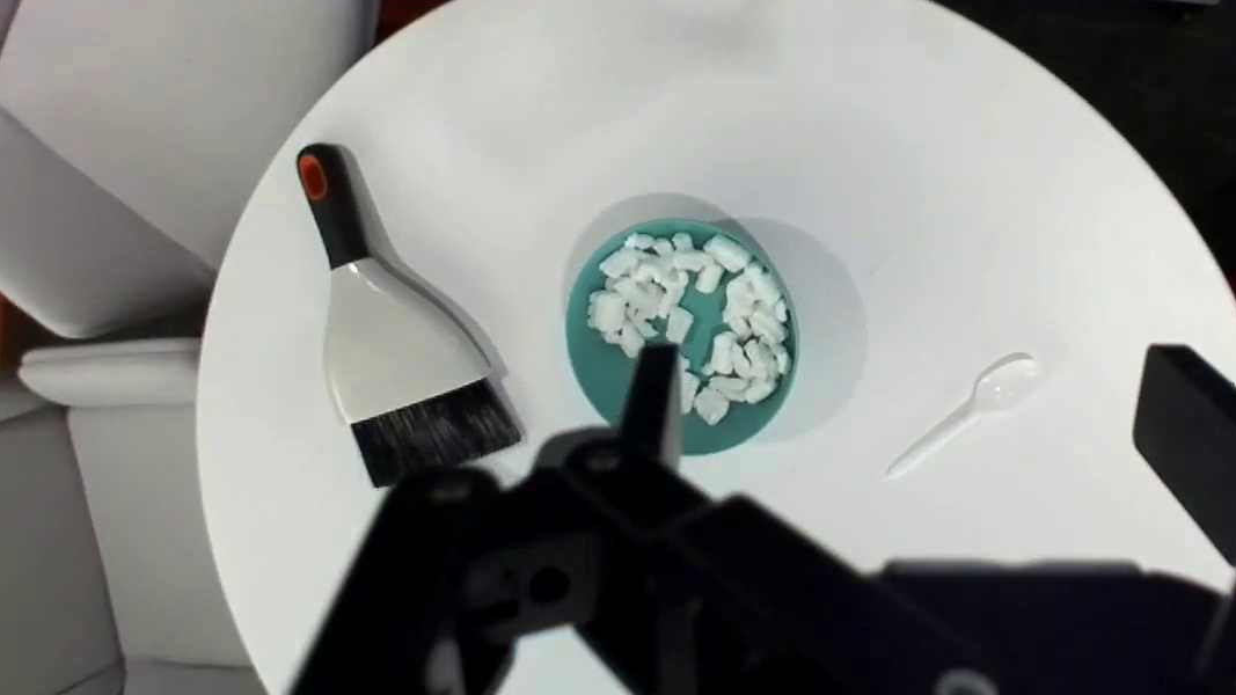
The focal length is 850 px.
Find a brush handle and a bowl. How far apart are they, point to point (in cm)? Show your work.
Brush handle: pixel (320, 158), depth ~ 67.7 cm
Bowl: pixel (604, 366), depth ~ 68.0 cm
Offset in the image plane ~ 28.0 cm
Depth offset = 68.0 - 67.7 = 0.3 cm
Distance = sqrt(offset in the image plane**2 + depth offset**2) = sqrt(28.0**2 + 0.3**2) = 28.0 cm
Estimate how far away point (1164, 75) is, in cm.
127.7
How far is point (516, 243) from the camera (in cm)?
67.9
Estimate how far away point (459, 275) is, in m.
0.695
